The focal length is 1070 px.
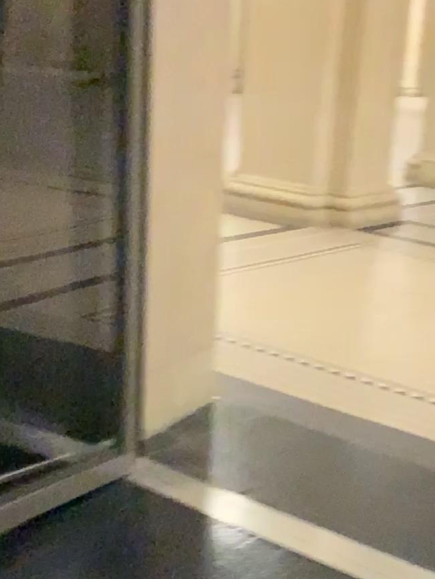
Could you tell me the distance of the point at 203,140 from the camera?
3560 mm

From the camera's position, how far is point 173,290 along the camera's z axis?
360cm

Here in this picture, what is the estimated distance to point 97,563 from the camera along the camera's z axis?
9.15 feet

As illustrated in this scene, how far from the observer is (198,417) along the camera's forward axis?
3.79 m

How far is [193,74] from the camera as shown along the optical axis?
346cm

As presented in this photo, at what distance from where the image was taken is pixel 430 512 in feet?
10.2

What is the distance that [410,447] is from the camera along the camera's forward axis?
3.57 m
